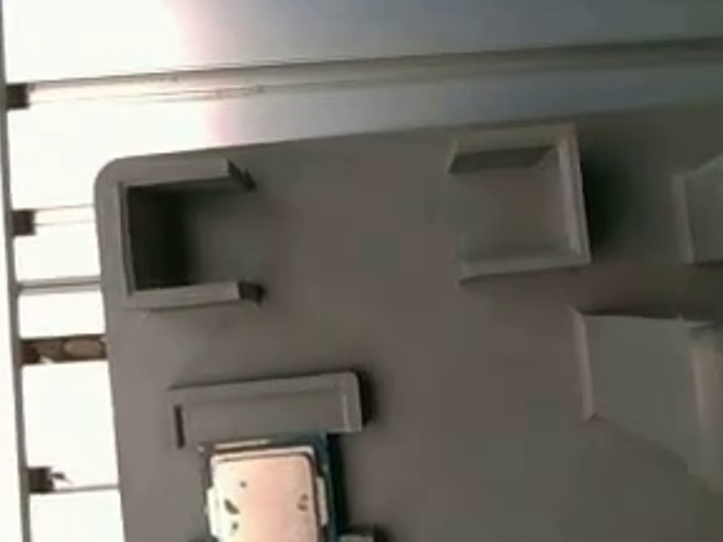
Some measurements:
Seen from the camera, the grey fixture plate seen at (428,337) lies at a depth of 0.302 meters.
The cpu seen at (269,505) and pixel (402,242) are 0.087 meters apart.
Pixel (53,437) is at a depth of 0.312 meters.
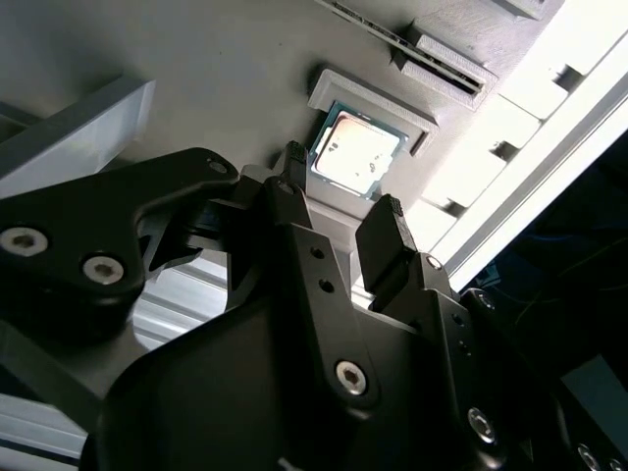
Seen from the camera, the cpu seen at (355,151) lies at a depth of 0.179 meters.
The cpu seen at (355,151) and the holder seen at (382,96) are 0.026 meters apart.
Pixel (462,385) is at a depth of 0.078 meters.
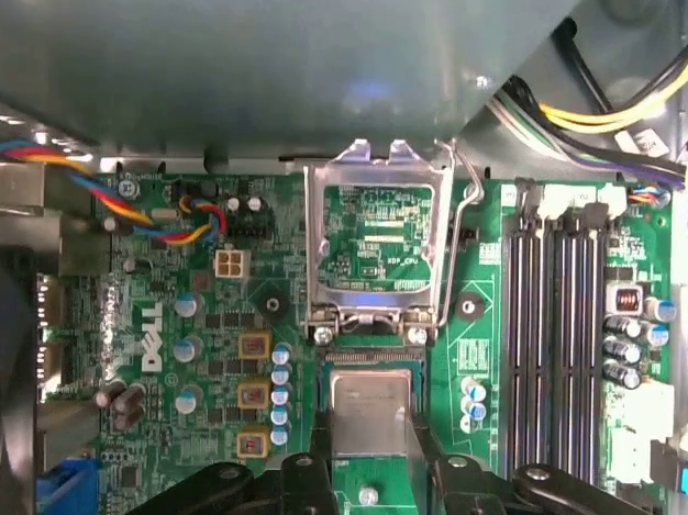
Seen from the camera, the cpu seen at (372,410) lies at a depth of 0.161 meters.
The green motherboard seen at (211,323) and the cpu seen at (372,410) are 0.069 meters apart.
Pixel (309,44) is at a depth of 0.083 meters.
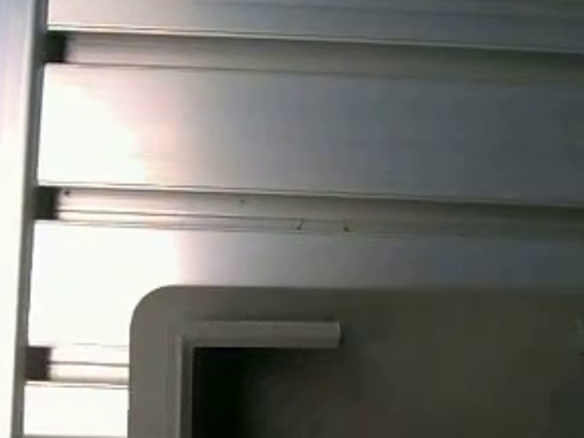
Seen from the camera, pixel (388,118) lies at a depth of 0.205 meters.
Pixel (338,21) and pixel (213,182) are 0.053 meters apart.
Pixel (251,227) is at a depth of 0.203 meters.
